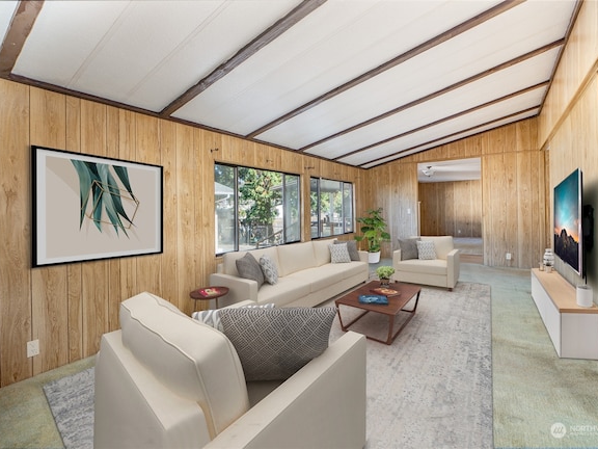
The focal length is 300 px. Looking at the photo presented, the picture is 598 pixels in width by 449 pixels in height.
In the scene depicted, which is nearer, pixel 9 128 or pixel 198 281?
pixel 9 128

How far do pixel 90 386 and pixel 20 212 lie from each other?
4.68 ft

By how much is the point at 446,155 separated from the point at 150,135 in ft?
20.6

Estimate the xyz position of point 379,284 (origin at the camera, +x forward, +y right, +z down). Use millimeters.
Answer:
(3639, 970, 721)

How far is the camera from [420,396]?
2.04 m

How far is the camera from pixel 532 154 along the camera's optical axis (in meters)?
6.18

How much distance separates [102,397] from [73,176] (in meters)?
1.99

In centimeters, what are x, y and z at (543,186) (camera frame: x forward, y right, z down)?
(608, 490, -76)

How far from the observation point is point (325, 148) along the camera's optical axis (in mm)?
5537

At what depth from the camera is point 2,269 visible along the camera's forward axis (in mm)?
2209

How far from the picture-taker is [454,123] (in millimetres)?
5471

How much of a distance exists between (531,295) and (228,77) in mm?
4848

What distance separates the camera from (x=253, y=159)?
4517mm

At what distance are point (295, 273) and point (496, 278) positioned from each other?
3.80 m

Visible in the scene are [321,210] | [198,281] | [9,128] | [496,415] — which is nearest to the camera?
[496,415]

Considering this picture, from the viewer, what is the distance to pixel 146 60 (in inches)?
91.1

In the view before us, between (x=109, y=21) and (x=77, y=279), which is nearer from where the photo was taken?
(x=109, y=21)

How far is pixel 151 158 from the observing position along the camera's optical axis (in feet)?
10.4

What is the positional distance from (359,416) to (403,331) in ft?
5.78

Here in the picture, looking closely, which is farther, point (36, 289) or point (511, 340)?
point (511, 340)

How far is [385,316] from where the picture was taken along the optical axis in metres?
3.57

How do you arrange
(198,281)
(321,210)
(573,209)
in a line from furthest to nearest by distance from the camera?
(321,210) > (198,281) > (573,209)

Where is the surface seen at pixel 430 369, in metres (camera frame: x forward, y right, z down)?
(2.38, 1.03, 1.14)
